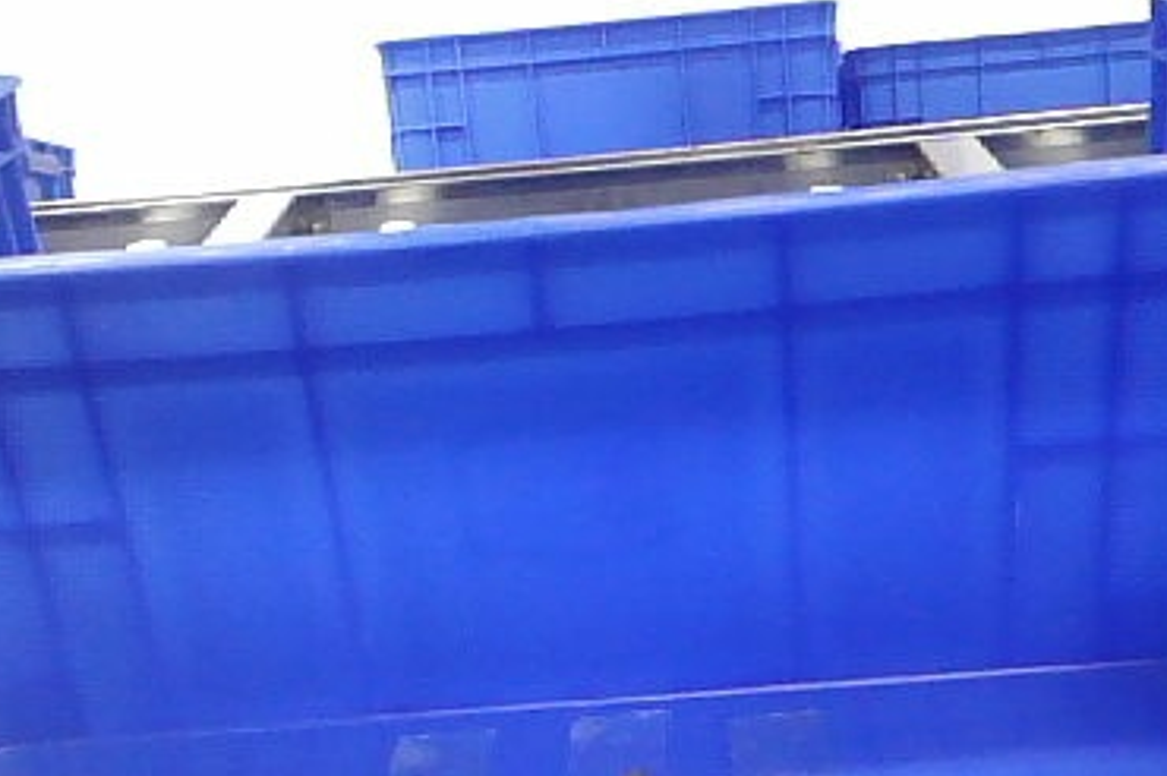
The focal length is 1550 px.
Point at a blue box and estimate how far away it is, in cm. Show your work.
Position in the image: (708, 77)
Endpoints: (391, 107), (837, 66)
Apparent span = sqrt((837 - 391)**2 + (107 - 66)**2) = 448 px
Real span ~ 42.4 cm
Depth = focal length * real span / apparent span = 1550 * 42.4 / 448 = 146.7 cm
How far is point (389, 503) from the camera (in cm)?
46.7
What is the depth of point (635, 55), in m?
1.468
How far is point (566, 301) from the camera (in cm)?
43.9
